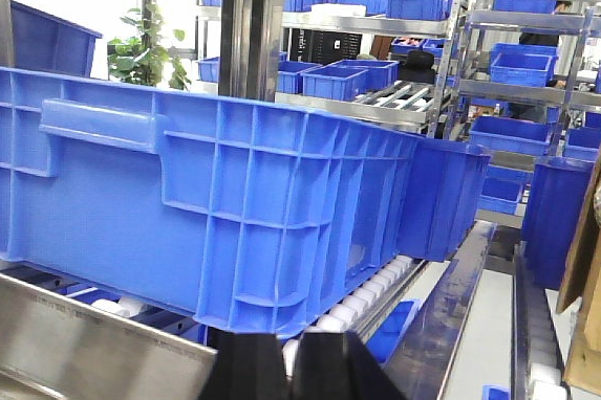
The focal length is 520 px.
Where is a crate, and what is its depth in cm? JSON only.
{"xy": [50, 44], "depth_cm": 126.4}
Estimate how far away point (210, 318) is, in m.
0.39
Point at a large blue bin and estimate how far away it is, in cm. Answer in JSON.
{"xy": [560, 178], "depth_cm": 67.3}
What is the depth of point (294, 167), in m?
0.36
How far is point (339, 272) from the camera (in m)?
0.48
